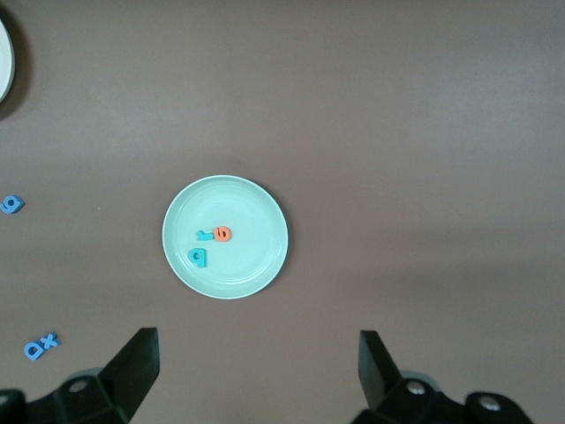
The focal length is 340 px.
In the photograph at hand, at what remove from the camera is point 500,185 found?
52.8 cm

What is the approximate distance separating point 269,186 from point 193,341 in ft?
0.98

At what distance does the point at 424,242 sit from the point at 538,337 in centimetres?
25.2

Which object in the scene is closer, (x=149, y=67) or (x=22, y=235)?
(x=149, y=67)

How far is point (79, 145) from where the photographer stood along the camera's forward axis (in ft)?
1.79

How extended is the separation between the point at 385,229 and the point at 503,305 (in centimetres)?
23.4

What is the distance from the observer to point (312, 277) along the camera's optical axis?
56.3 cm

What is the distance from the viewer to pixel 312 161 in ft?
1.76

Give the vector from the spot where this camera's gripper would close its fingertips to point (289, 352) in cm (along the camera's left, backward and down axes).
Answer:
(-1.8, -42.0, 17.9)

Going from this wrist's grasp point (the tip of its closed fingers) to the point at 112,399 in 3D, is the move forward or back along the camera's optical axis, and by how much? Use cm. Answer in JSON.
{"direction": "back", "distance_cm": 5.2}

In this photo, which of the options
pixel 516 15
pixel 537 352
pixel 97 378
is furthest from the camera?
pixel 537 352

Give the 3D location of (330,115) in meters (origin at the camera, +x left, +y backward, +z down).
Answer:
(-0.070, -0.524, -0.151)

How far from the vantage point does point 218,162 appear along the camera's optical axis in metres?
0.54

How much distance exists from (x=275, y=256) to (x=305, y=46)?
1.065 feet

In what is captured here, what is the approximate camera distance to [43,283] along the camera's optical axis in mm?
585

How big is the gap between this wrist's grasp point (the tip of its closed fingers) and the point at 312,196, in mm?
393

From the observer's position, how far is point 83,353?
23.71 inches

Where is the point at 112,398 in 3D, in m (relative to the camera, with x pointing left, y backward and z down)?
(0.057, -0.112, 0.061)

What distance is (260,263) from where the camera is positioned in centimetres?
55.6

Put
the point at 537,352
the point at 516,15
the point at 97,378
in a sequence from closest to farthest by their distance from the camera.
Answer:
the point at 97,378
the point at 516,15
the point at 537,352

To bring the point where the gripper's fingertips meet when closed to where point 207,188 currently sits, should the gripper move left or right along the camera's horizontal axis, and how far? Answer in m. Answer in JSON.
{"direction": "left", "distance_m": 0.110}

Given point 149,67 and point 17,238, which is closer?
point 149,67

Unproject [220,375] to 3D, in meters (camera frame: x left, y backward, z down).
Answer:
(0.113, -0.597, 0.285)

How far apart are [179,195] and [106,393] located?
17.30 inches

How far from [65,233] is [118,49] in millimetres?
312

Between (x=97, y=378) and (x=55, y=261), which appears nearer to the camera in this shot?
(x=97, y=378)

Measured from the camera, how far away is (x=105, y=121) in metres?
0.54
